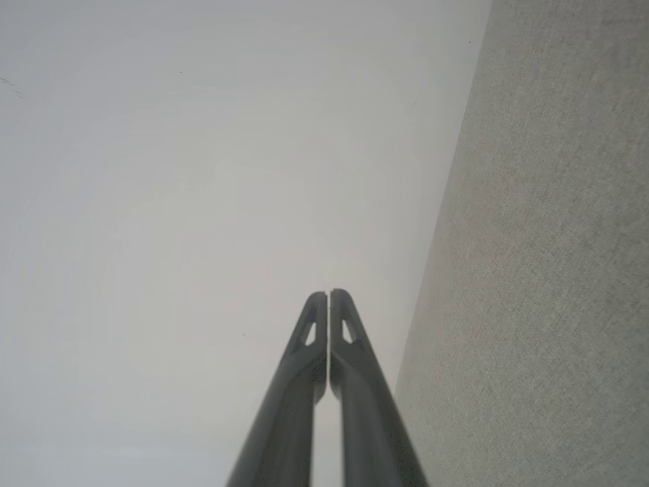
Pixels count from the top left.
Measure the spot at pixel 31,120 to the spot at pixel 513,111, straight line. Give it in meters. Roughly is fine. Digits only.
0.61
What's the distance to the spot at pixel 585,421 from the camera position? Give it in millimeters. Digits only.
168
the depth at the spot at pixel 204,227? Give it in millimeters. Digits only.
554
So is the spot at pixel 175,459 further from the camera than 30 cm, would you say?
Yep
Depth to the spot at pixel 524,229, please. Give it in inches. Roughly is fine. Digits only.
9
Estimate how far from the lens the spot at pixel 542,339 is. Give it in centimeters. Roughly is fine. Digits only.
20
